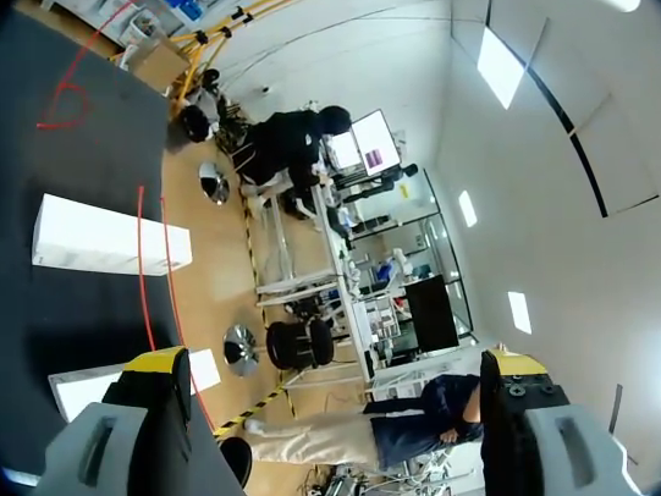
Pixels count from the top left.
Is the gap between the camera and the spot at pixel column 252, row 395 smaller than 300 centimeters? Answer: yes
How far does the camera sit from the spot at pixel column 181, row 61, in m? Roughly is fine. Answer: 0.94 meters
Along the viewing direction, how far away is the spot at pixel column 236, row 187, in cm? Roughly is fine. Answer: 222 centimeters
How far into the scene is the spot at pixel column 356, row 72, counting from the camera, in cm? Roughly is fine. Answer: 248 centimeters
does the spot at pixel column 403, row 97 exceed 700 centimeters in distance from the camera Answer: no
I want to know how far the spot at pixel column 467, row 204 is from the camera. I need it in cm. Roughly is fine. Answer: 407 centimeters
